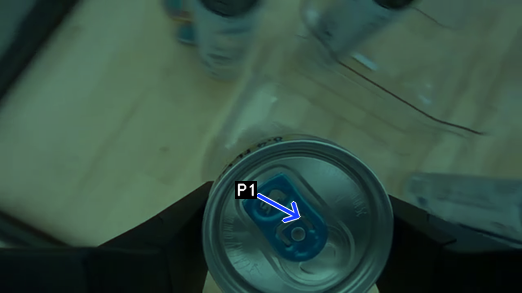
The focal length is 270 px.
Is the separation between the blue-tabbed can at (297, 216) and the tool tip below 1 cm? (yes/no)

no

